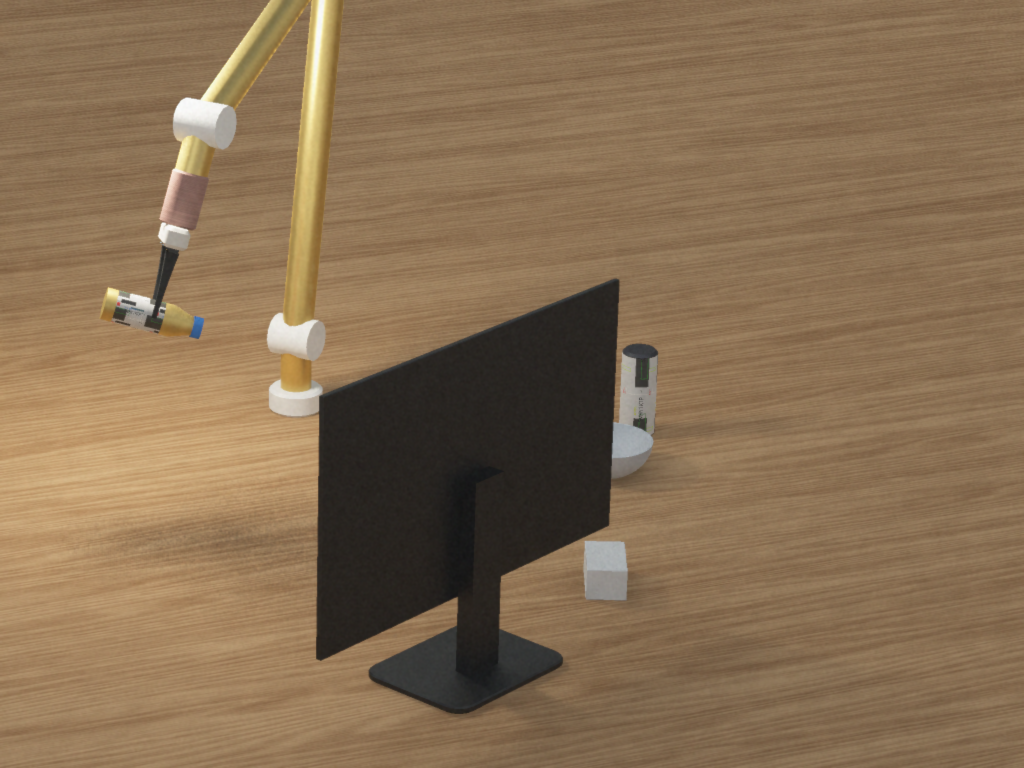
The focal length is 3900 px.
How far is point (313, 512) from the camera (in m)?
5.492
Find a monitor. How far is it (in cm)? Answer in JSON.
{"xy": [464, 492], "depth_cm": 491.6}
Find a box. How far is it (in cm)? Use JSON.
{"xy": [605, 570], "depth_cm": 523.4}
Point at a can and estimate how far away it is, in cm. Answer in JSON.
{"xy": [639, 386], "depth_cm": 574.1}
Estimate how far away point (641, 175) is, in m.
6.900
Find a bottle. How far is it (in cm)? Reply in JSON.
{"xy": [142, 315], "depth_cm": 536.5}
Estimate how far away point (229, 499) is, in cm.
552.5
